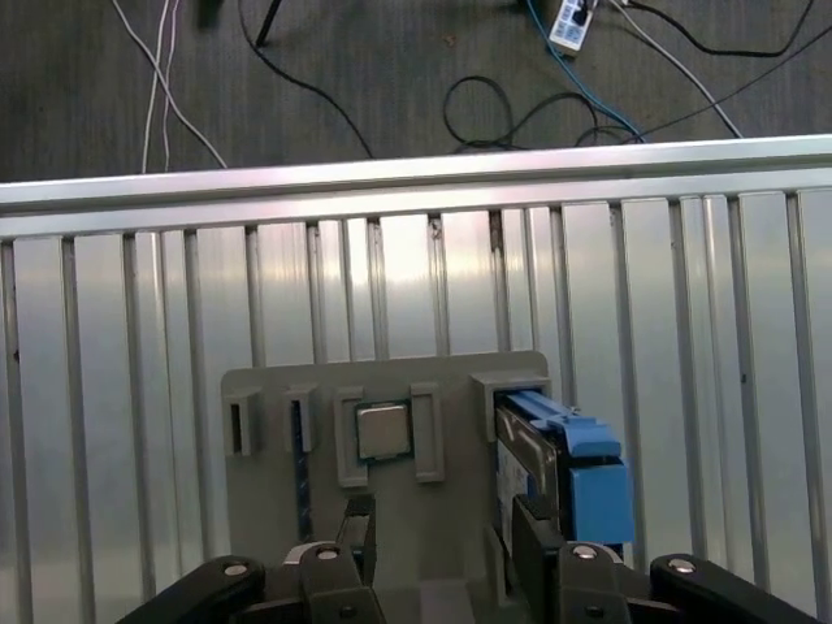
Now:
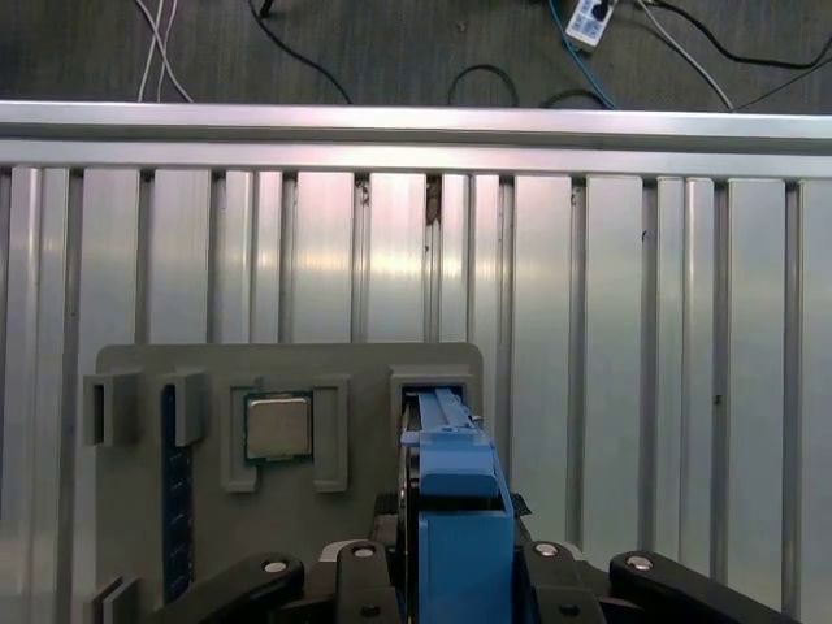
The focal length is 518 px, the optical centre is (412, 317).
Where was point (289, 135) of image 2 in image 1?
[367, 185]
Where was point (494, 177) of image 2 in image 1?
[545, 208]
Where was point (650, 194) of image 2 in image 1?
[675, 211]
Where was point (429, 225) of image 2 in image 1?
[493, 252]
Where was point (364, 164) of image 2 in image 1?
[435, 206]
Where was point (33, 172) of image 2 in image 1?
[153, 235]
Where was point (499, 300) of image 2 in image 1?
[558, 312]
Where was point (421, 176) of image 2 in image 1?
[484, 212]
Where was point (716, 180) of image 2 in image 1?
[728, 195]
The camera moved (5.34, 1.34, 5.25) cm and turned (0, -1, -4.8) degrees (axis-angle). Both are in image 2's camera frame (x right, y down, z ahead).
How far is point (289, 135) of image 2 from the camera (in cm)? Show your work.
Match in image 1: (367, 185)
Lens distortion: small
Without the rotation = (367, 185) rotated by (0, 1, 4.8) degrees = (387, 182)
Shift in x = 387 - 289 = 98 px
Pixels from centre = 387 - 412 = -25 px
Depth = (focal length * move right - pixels from centre * move ahead) / shift = (518 * 5.34 - (-25) * 5.25) / 98 = (2766.12 - (-131.25)) / 98 = 2897.37 / 98 = 29.6 cm
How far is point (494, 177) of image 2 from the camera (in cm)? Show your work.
Match in image 1: (545, 208)
Lens distortion: small
Without the rotation = (545, 208) rotated by (0, 1, 4.8) degrees = (563, 219)
Shift in x = 563 - 494 = 69 px
Pixels from centre = 563 - 412 = 151 px
Depth = (focal length * move right - pixels from centre * move ahead) / shift = (518 * 5.34 - 151 * 5.25) / 69 = (2766.12 - 792.75) / 69 = 1973.37 / 69 = 28.6 cm
